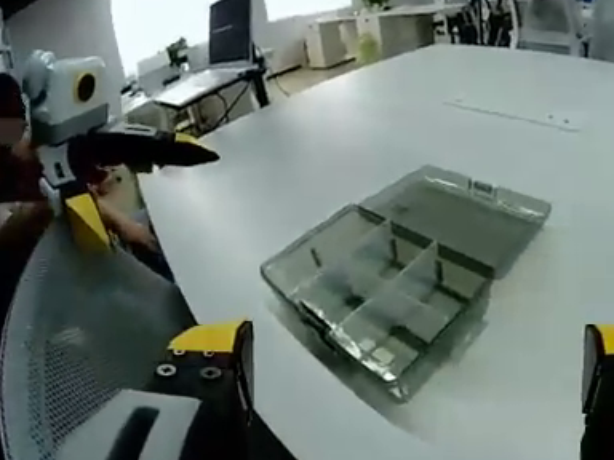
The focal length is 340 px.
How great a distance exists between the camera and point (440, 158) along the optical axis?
1.456 feet

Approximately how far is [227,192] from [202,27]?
441.1 cm

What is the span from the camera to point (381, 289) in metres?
0.234

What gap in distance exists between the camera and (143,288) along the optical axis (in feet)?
1.119

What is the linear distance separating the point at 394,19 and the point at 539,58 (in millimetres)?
3465

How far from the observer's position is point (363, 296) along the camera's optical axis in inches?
11.87

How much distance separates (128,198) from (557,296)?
3199mm

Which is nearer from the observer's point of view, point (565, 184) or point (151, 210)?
point (565, 184)

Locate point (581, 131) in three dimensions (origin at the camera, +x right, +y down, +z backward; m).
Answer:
(0.432, -0.148, -0.390)

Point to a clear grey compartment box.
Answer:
[390,291]

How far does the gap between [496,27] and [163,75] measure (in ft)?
13.248

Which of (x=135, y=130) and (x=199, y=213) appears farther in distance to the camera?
(x=199, y=213)

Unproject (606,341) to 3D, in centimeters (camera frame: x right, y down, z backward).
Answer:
(8.6, 4.0, -6.9)

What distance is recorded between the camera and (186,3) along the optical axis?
3614 mm

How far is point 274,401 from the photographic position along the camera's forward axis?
0.245 meters

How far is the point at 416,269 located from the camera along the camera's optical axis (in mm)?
247

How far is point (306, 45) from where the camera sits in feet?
15.258

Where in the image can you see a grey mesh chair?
[69,348]

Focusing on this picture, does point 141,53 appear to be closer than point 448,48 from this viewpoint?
No
